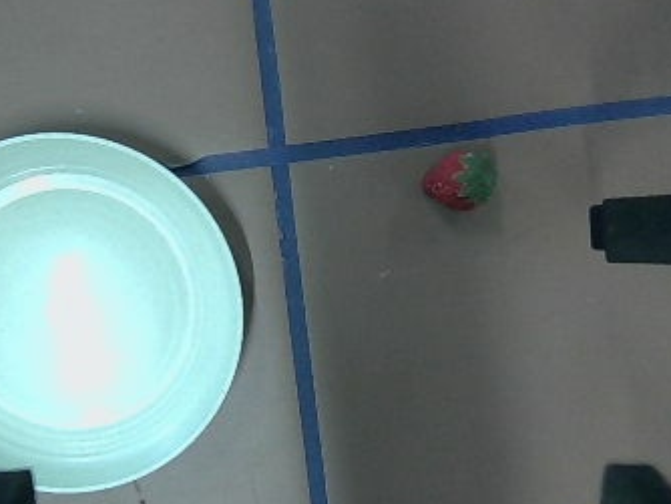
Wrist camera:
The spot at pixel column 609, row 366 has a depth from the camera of 54.9 cm.
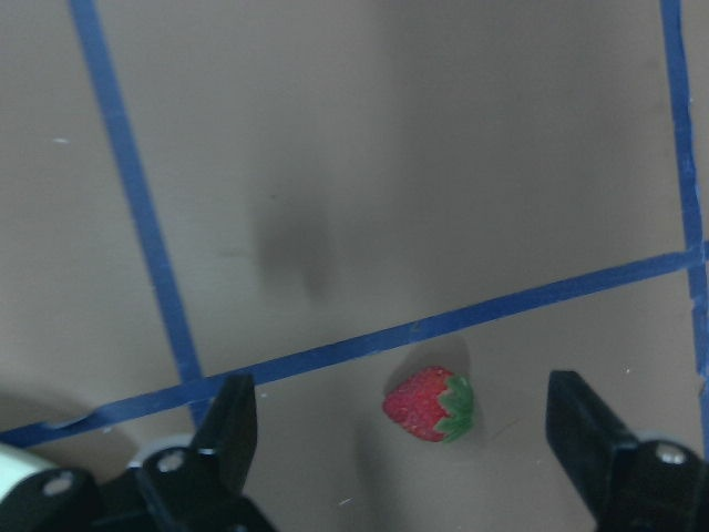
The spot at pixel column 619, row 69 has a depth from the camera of 22.5 cm.
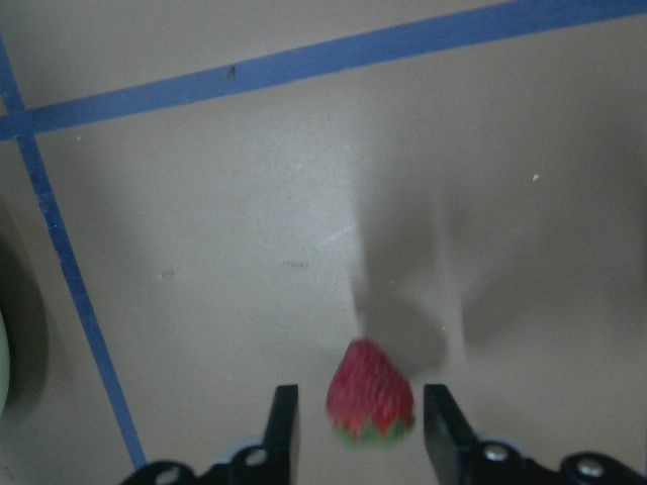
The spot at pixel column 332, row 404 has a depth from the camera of 18.3 cm.
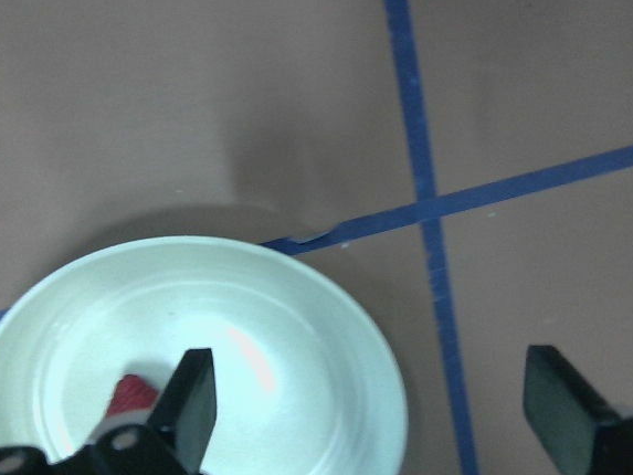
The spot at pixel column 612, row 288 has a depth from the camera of 24.8 cm.
